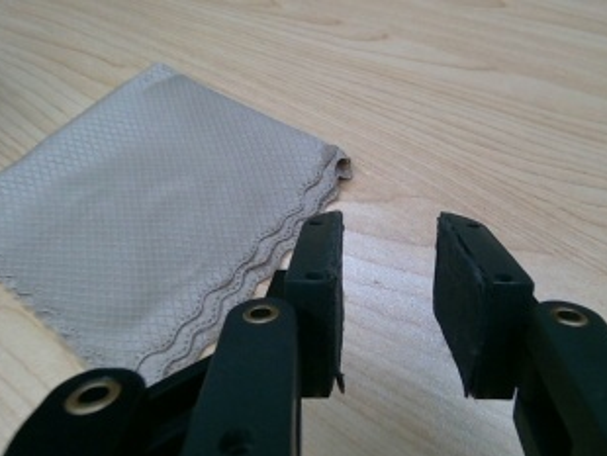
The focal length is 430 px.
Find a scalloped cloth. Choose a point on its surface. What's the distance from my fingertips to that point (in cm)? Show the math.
Where the fingertips would meet: at (389, 259), depth ≈ 11.2 cm
Scalloped cloth: at (132, 229), depth ≈ 17.5 cm
Ahead = object depth - fingertip depth = 17.5 - 11.2 = 6.3 cm
Right of the fingertips ≈ -10.1 cm
Down from the fingertips ≈ -0.8 cm
Distance = sqrt(ahead^2 + right^2 + down^2) = sqrt(6.3^2 + (-10.1)^2 + (-0.8)^2) = 11.9 cm
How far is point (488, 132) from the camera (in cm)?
19.6
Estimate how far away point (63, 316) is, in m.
0.153
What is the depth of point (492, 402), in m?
0.130
